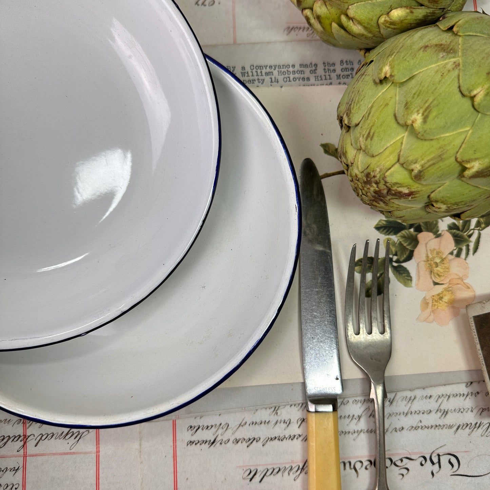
### Are the camera and the fork tine at pixel (386, 292) separated by more than 500 mm?
(A) Yes (B) No
B

### Depth of the artichoke leaf at pixel (405, 50) from the viewer?
(A) 270 mm (B) 165 mm
A

### What's the distance from my viewpoint to pixel (221, 82)?
(A) 304 mm (B) 199 mm (C) 465 mm
A

### pixel (312, 204) further than 200 mm from cam
(A) No (B) Yes
B

### what is distance of pixel (451, 265) to the camera
(A) 339 mm (B) 182 mm
A

### How far away from the viewer does pixel (2, 127) sit?
(A) 205 mm (B) 299 mm
B

### Please estimate how far the artichoke leaf at pixel (405, 50) lies from the fork tine at pixel (386, 292).
(A) 29 mm (B) 258 mm (C) 60 mm (D) 124 mm
D

